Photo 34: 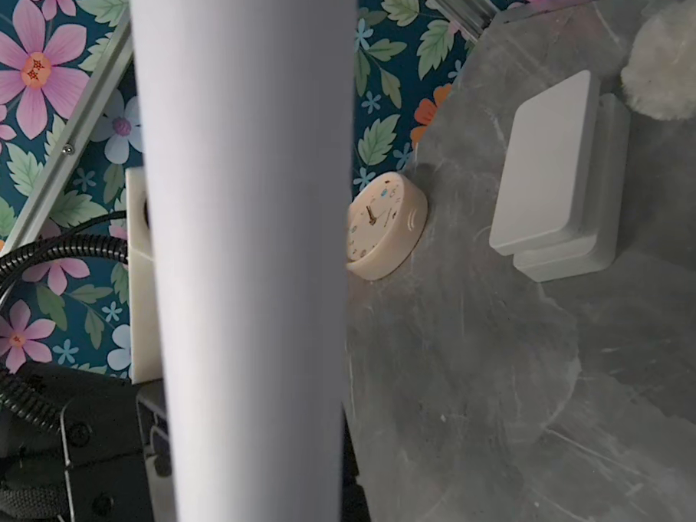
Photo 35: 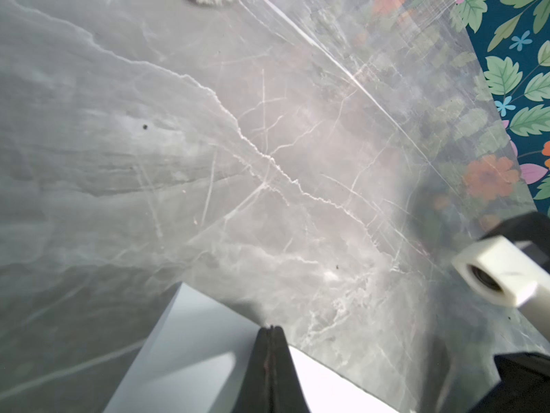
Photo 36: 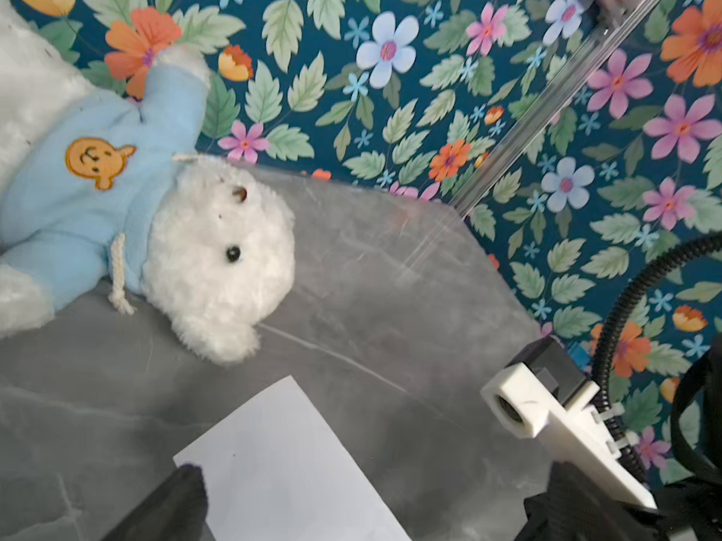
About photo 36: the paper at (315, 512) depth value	20.7 cm
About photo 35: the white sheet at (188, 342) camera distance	8.5 cm
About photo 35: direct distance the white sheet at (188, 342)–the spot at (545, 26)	69.9 cm
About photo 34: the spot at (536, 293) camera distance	46.1 cm
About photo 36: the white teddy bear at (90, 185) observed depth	26.1 cm
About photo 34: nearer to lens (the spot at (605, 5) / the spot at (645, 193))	The spot at (645, 193)
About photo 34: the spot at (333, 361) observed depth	5.0 cm
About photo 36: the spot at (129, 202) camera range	27.0 cm
